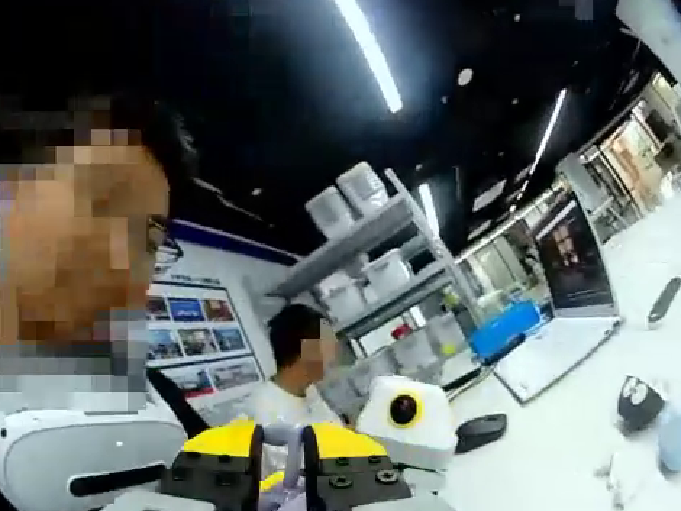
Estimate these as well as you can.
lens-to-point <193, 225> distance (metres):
2.5
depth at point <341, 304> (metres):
2.4
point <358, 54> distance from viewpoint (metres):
2.1
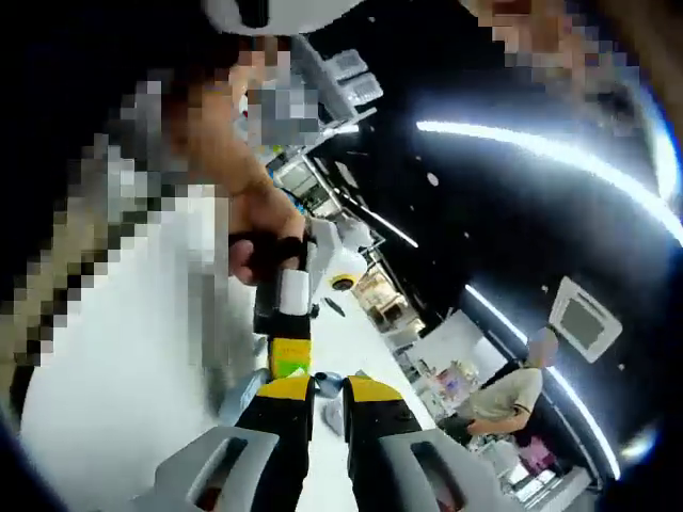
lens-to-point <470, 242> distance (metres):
3.1
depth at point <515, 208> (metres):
1.8
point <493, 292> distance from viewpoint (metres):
3.2
